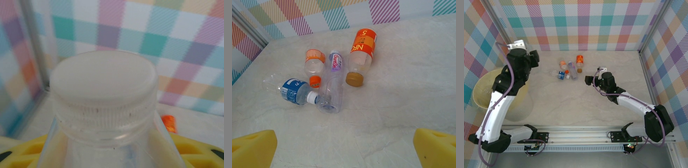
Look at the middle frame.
Q1. Is the small orange-capped bottle at column 314, row 65 small enough across to fit a 8.3 cm opening?
A1. yes

Q2. what depth is the larger orange-labelled bottle at column 362, row 52 at
I need it in centimeters. Digits only.
A2. 33.0

Q3. So how far away from us is the small orange-capped bottle at column 314, row 65 in this picture? I need it in centimeters. Digits only.
A3. 37.0

Q4. How far is the larger orange-labelled bottle at column 362, row 52 from the small orange-capped bottle at column 314, row 65? I need it in centimeters. Digits only.
A4. 13.1

